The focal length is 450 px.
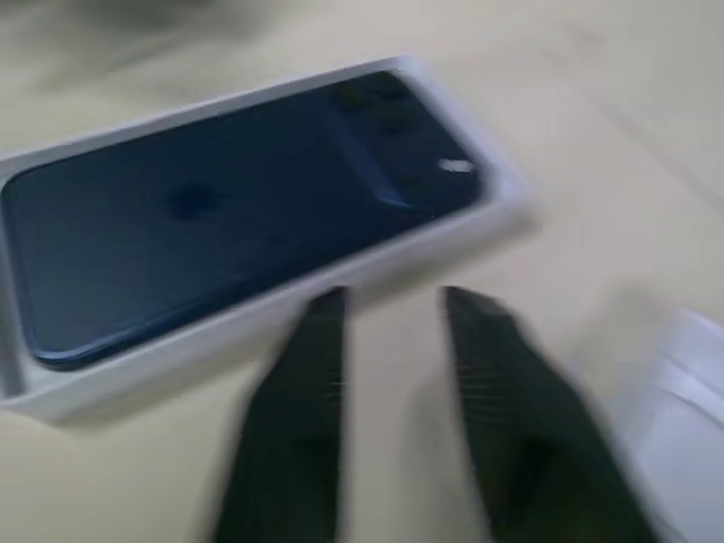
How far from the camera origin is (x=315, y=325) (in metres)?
0.080

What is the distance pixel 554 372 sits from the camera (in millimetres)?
71

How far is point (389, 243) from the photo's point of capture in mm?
145

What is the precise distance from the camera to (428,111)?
18.2 centimetres

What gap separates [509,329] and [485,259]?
8.4 centimetres

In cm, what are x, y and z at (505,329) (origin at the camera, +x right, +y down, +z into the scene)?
(2.6, 1.0, 7.8)

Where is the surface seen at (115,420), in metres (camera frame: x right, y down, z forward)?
(-0.064, 0.040, 0.117)

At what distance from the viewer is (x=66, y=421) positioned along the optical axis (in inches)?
4.58

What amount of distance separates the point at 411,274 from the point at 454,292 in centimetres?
5.4

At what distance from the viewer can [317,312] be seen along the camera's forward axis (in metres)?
0.085

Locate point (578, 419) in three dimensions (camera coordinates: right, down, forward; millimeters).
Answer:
(32, 22, 64)

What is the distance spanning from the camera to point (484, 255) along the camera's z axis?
0.526ft

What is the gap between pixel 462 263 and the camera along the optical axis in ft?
0.512

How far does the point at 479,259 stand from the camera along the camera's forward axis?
15.9 cm
